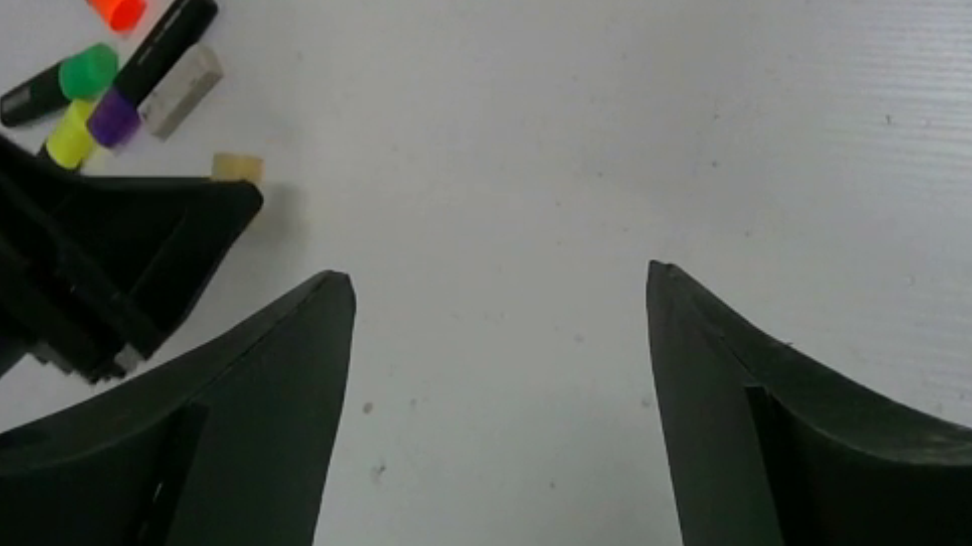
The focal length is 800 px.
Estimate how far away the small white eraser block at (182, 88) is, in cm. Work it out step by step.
True size ~ 5.7 cm
Opposite edges: (147, 127), (215, 52)
Apparent size = sqrt((215 - 147)**2 + (127 - 52)**2) = 101 px
Depth = focal length * true size / apparent size = 800 * 5.7 / 101 = 45.1 cm
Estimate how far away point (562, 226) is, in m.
0.317
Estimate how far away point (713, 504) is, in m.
0.097
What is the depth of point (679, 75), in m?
0.302
